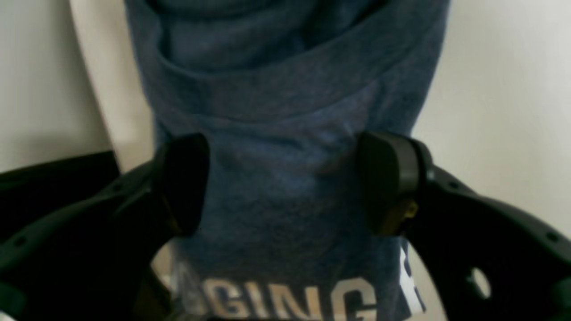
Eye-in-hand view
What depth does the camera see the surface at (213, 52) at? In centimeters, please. About 12.9 cm
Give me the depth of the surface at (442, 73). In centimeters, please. About 11.2 cm
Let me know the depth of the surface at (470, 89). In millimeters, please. About 116 mm
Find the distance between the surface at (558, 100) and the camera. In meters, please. About 0.107 m
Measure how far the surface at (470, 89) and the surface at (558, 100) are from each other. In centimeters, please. About 3.7 cm
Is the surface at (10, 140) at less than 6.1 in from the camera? No
